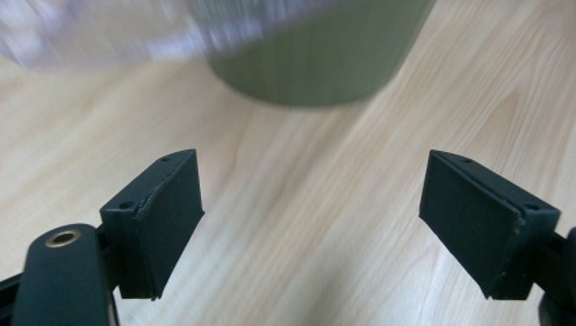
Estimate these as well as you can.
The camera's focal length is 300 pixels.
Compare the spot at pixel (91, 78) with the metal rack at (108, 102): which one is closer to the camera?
no metal rack in this image
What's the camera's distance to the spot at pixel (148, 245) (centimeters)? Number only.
6.5
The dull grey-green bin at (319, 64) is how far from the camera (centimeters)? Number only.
16.6
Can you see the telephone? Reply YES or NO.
NO
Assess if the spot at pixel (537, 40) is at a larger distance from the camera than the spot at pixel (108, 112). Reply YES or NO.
YES
